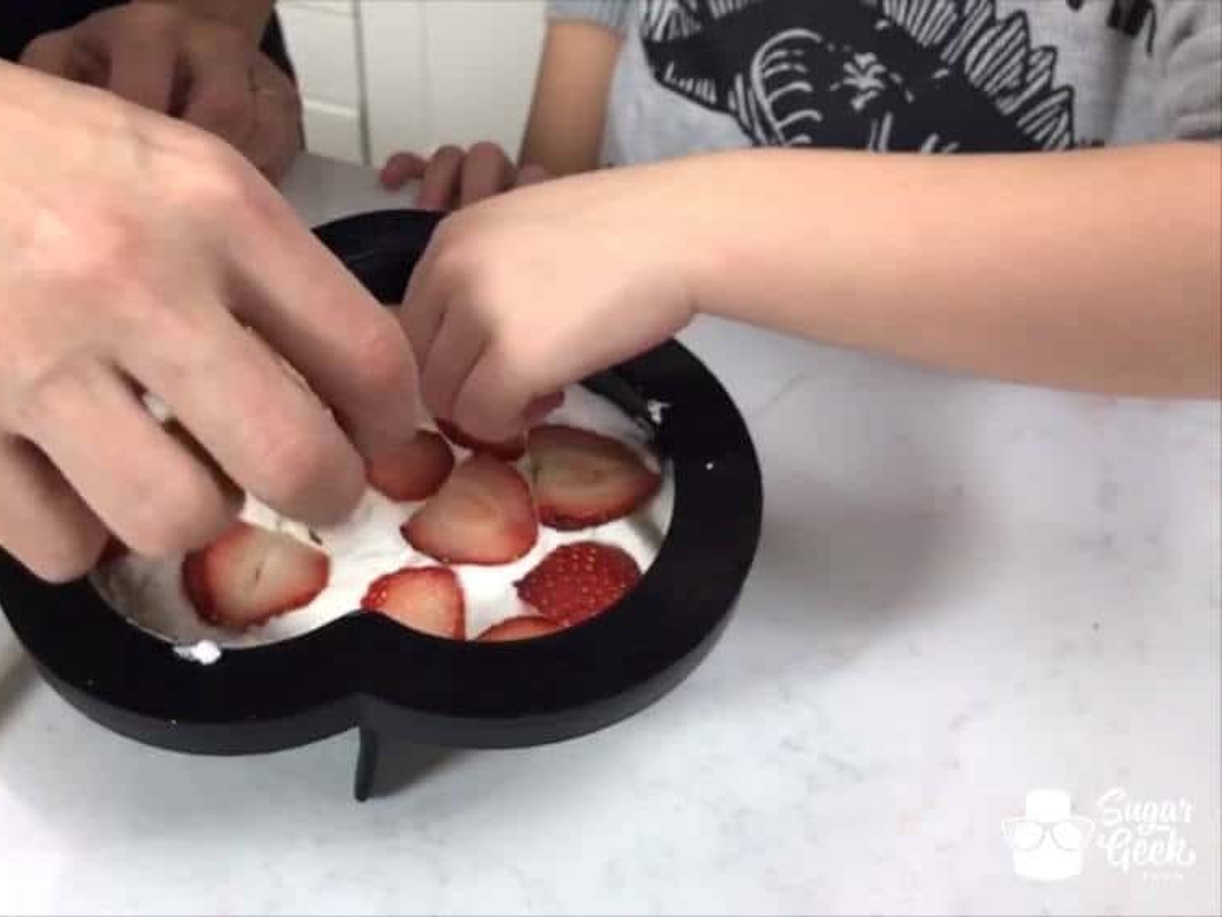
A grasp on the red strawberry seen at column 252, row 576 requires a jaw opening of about 26 millimeters.
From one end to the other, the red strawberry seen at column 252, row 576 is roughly 37 millimeters.
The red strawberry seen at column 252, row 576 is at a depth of 588 millimeters.
